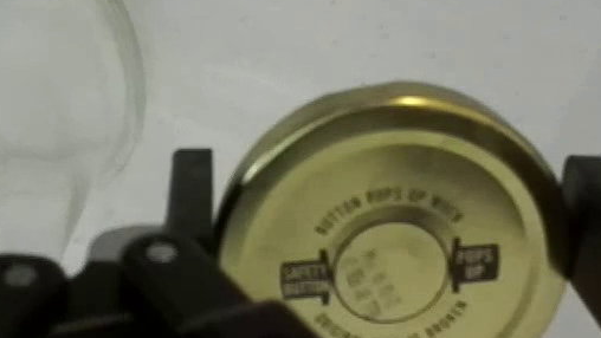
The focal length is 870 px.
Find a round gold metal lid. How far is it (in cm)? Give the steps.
Position in the image: (392, 268)
Edge pixels: (269, 130), (545, 328)
Apparent size = √((545 - 269)² + (328 - 130)²) = 340 px
Real size ≈ 6.5 cm
Distance from the camera = focal length × real size / apparent size = 870 × 6.5 / 340 = 16.6 cm
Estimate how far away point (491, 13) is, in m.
0.274
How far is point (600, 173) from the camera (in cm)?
15.0
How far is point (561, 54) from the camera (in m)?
0.276
